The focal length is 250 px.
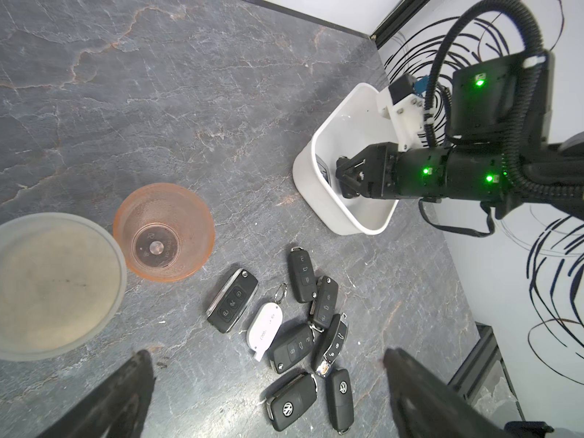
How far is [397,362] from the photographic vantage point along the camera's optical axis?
0.089m

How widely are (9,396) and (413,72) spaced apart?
0.853m

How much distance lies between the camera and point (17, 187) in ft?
0.619

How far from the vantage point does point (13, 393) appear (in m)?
0.162

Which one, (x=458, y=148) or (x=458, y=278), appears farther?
(x=458, y=278)

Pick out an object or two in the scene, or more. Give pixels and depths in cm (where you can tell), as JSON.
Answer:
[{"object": "grey cup", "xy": [34, 284], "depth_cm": 10.2}, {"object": "orange cup", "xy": [162, 233]}]

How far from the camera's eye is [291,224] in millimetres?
354

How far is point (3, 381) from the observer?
0.161 metres

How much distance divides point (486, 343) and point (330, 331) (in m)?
0.478

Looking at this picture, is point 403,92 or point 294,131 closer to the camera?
point 403,92

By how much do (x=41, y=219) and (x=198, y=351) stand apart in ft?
0.621

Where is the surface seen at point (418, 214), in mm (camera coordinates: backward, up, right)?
(-566, 9, 270)

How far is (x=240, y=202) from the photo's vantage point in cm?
31.4

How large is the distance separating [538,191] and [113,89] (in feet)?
1.381

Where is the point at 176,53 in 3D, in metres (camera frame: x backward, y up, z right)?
(-0.309, 0.203, -0.153)

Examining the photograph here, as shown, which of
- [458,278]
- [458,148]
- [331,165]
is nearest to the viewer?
[458,148]

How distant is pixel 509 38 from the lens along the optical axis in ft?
1.726

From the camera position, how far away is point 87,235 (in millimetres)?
118
